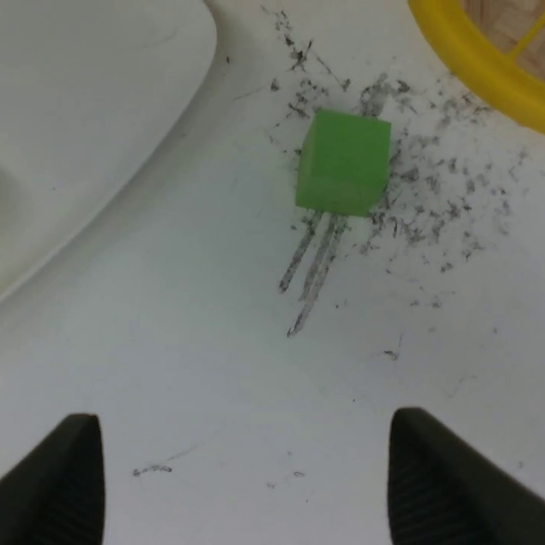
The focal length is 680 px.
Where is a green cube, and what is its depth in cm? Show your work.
Location: (344, 160)
Edge pixels: (336, 212), (353, 115)
Span in pixels = √((353 − 336)² + (212 − 115)²) = 98 px
Actual span ≈ 4.6 cm
Depth = focal length × actual span / span in pixels = 680 × 4.6 / 98 = 31.9 cm
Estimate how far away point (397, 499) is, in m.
0.11
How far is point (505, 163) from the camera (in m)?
0.36
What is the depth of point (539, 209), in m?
0.35
